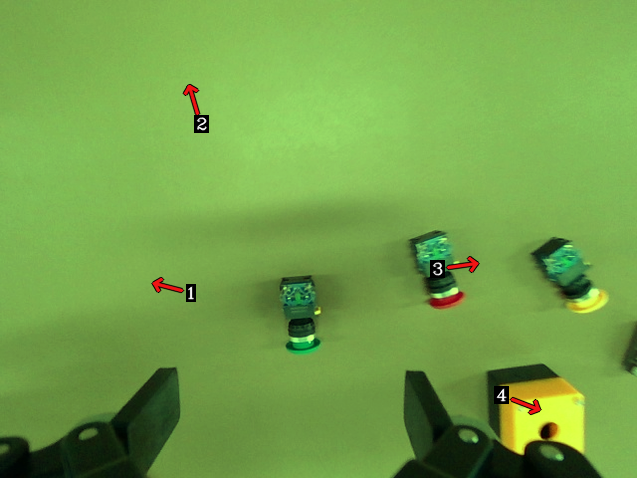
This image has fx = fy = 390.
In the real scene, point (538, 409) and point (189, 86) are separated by 48 centimetres, point to point.
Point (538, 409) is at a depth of 39 centimetres.
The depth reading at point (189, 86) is 38 centimetres.
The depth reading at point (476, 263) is 42 centimetres.
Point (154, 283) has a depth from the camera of 42 centimetres.
